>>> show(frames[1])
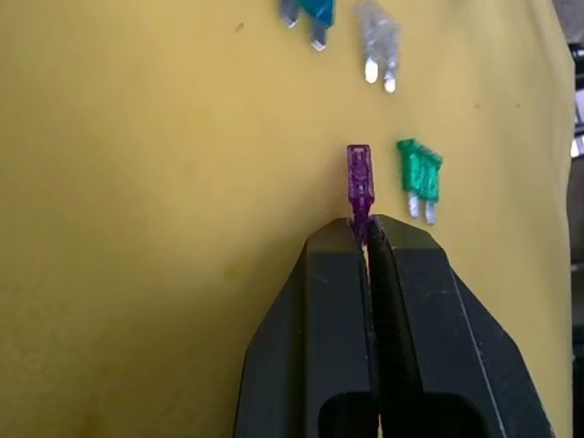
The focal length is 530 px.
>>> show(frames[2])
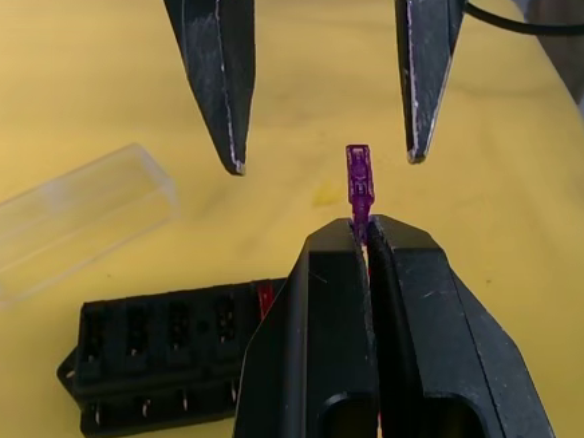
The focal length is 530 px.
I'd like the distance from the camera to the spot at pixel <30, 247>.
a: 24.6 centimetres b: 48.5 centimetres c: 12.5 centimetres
a
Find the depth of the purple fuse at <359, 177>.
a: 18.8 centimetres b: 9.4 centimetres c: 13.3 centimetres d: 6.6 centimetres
b
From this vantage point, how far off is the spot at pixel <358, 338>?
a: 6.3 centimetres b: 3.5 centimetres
a
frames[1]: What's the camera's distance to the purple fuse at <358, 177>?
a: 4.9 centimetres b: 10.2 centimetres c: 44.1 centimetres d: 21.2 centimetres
b
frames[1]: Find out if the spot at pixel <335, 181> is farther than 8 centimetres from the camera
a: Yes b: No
a
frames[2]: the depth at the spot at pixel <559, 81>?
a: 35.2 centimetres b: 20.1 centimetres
a
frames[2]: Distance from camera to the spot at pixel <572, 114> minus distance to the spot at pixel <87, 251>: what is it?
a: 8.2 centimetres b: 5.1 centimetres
a
